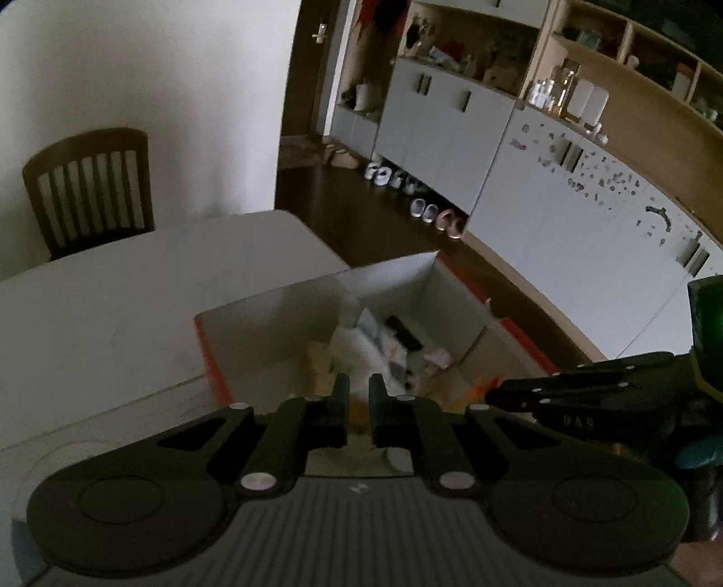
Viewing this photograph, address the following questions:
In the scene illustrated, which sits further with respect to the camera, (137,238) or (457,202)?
(457,202)

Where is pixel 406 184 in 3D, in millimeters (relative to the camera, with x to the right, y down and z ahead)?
(349, -871, 2360)

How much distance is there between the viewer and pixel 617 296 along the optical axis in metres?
1.37

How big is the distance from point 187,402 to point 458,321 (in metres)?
0.32

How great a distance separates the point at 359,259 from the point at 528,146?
111.8 centimetres

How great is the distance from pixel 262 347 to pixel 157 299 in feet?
0.59

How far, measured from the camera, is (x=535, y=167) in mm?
1513

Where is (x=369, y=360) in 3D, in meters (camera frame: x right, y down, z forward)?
(0.008, 0.042, 0.248)

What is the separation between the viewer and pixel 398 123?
84.62 inches

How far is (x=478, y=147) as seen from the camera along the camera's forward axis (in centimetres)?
174.5

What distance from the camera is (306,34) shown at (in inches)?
83.13

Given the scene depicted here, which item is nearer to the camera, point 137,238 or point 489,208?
point 137,238

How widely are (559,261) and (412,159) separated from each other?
1204mm

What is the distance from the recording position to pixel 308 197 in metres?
2.11

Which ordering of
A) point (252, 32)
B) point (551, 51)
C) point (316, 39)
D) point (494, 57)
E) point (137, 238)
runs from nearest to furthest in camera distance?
1. point (137, 238)
2. point (252, 32)
3. point (551, 51)
4. point (494, 57)
5. point (316, 39)

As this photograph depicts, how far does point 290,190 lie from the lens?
2137 millimetres

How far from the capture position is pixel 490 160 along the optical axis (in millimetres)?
1716

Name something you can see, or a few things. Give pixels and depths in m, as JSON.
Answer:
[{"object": "white table", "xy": [113, 316], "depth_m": 0.346}]
